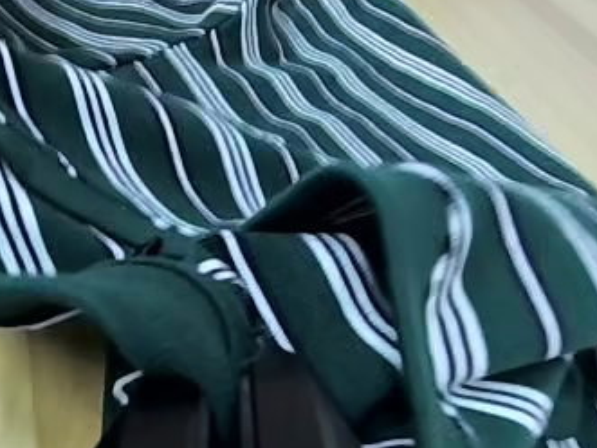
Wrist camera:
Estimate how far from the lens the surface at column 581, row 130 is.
29.2 centimeters
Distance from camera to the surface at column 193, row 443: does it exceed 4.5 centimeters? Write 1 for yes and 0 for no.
1
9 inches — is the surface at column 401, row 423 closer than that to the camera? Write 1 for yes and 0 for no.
1
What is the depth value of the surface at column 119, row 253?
12.5 centimeters
